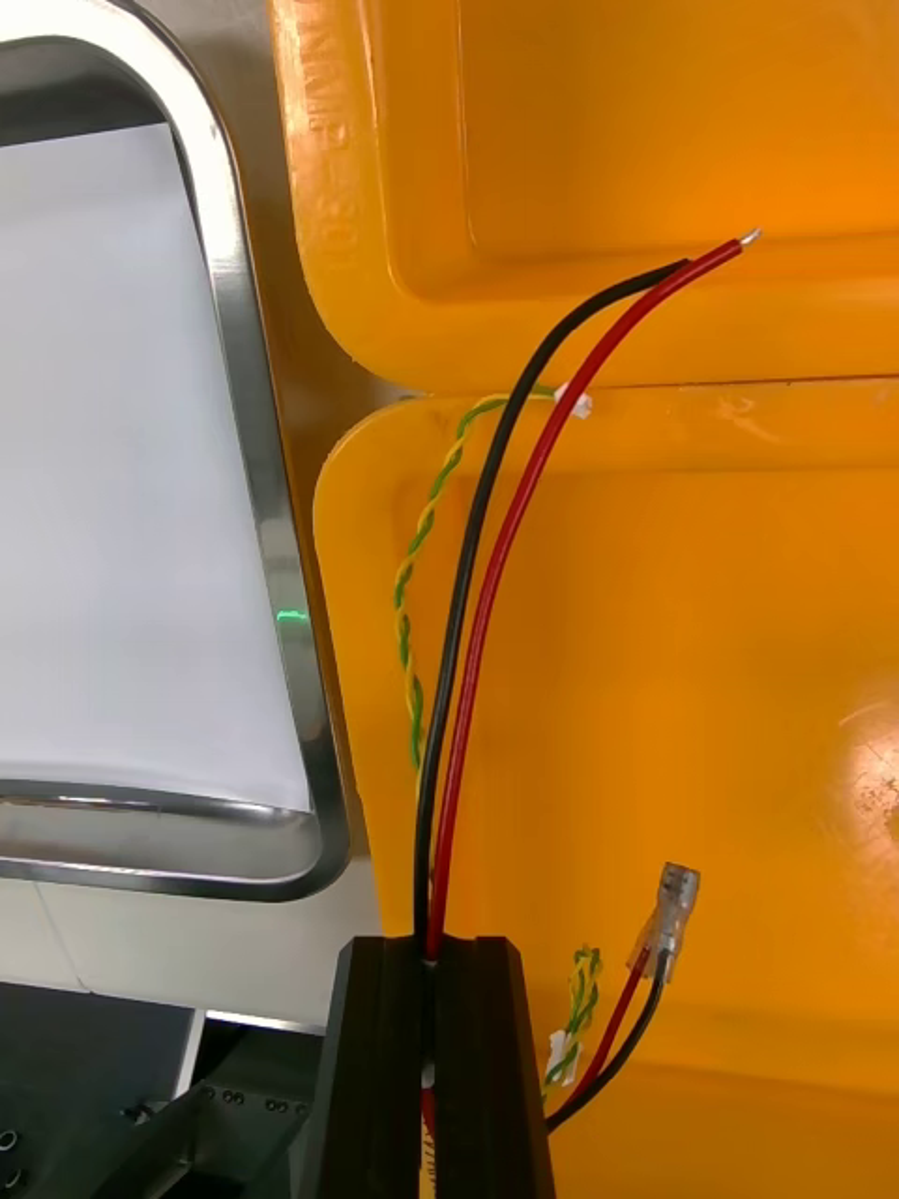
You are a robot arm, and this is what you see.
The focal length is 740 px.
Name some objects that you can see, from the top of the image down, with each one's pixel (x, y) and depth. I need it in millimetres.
- silver metal tray: [68, 68], 159 mm
- yellow plastic tray: [463, 173], 173 mm
- white paper sheet: [139, 645], 252 mm
- yellow plastic tray: [693, 651], 217 mm

